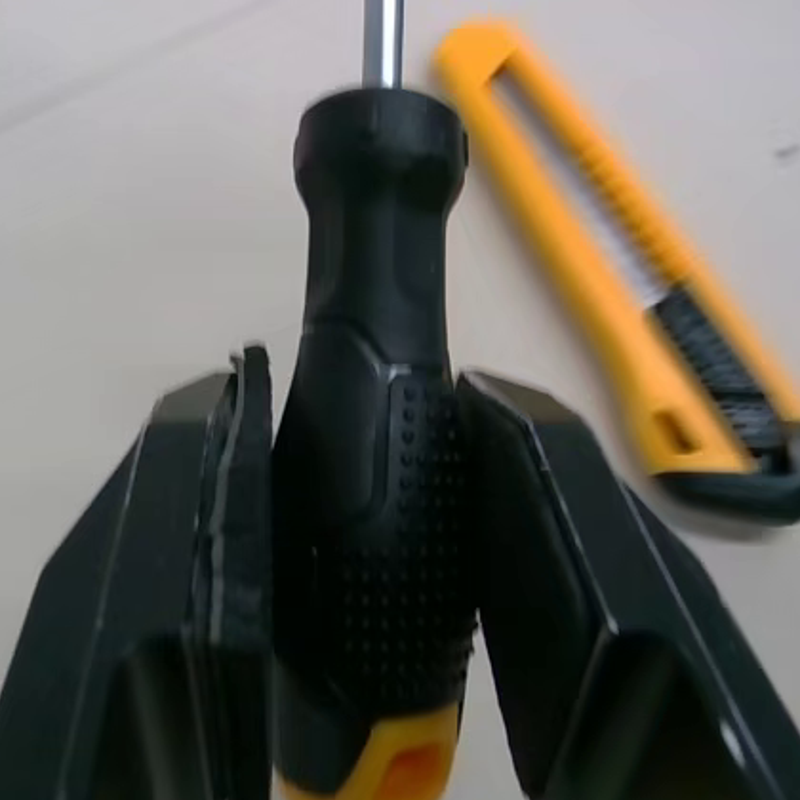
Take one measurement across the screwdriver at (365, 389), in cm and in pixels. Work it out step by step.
Physical span ≈ 1.9 cm
Opposite edges: (291, 390), (453, 388)
Apparent span = √((453 − 291)² + (390 − 388)²) = 162 px
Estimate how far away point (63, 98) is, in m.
0.220
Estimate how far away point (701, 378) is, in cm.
16.0
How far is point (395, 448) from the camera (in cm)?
8.1
